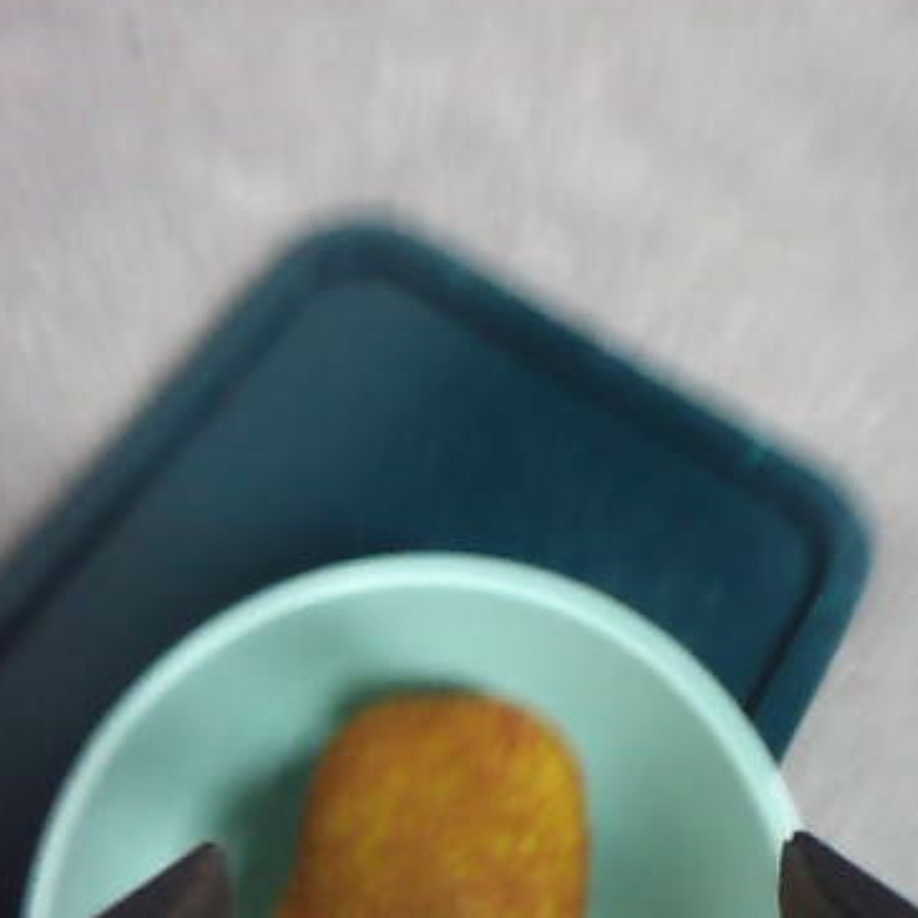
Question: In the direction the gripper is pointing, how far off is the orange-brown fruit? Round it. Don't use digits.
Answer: Two inches.

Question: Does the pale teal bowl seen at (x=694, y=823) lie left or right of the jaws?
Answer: Right.

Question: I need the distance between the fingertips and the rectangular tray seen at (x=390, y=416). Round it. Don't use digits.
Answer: Seven inches.

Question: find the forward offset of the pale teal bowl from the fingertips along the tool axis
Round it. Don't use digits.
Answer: Three inches.

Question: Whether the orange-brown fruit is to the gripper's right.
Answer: No.

